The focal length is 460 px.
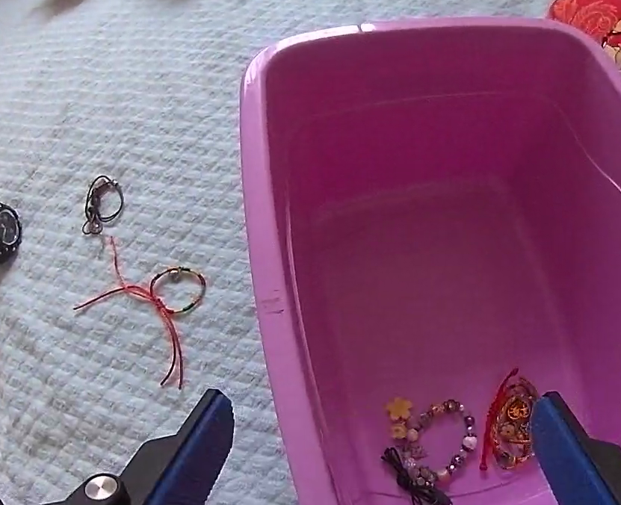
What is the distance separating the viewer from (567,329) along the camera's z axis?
351 mm

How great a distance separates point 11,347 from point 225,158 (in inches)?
11.71

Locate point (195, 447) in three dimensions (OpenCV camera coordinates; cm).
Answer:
(-2.9, 4.6, 10.2)

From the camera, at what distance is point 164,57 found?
1.695 ft

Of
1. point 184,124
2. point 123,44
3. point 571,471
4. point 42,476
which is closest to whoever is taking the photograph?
point 571,471

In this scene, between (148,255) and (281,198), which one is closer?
(281,198)

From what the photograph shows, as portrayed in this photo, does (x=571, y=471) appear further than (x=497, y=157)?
No

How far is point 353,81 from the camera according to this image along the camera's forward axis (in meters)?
0.29

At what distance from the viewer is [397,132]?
0.35 metres

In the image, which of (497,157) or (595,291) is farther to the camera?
(497,157)

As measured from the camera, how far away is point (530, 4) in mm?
521

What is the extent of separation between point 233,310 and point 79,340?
158 millimetres

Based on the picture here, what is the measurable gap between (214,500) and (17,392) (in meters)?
0.23

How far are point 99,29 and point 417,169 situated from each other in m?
0.50

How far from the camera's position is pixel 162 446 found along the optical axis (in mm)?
98

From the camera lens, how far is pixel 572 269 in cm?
33.8

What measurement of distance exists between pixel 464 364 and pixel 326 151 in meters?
0.21

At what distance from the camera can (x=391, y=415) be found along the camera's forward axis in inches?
13.59

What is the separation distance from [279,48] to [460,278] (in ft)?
0.81

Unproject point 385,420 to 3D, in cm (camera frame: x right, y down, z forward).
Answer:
(5.8, 13.5, 34.5)

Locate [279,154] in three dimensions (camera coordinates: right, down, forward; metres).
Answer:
(-0.020, -0.060, 0.276)

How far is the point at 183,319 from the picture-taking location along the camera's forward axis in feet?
1.29

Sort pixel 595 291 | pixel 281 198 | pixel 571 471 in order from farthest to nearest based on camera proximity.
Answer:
pixel 595 291 → pixel 281 198 → pixel 571 471
